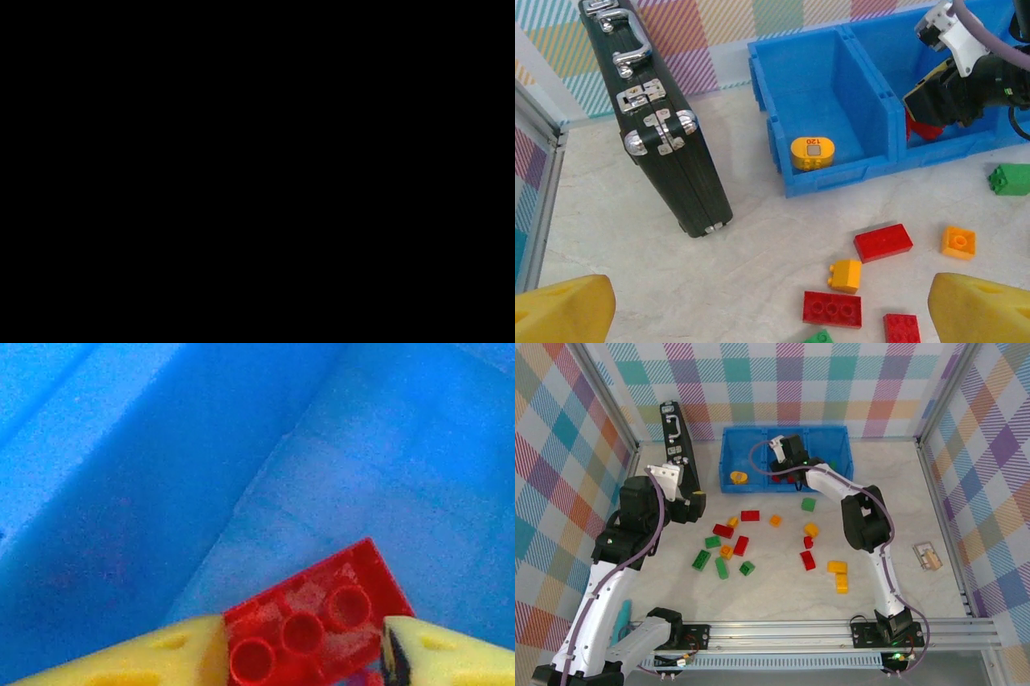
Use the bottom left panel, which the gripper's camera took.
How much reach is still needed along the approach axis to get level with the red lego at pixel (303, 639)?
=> 0.037 meters
